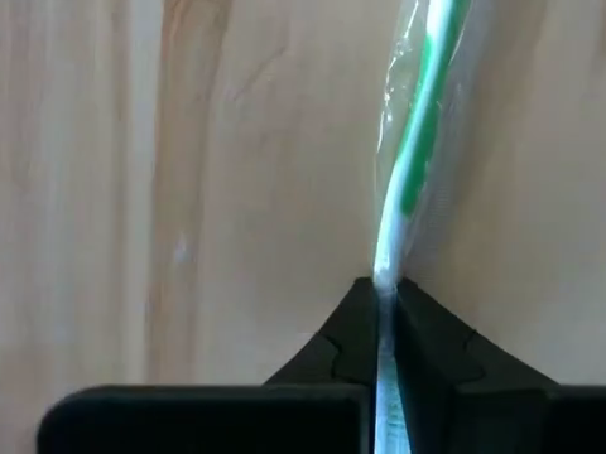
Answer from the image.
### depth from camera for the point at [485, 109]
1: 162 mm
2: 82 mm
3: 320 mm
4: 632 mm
2

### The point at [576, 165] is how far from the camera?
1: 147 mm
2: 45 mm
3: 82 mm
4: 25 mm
3

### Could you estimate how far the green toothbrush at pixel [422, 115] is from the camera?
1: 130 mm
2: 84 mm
2

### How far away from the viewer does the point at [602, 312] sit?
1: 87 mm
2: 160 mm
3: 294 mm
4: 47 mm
1

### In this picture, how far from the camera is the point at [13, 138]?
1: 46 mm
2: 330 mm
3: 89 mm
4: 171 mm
3

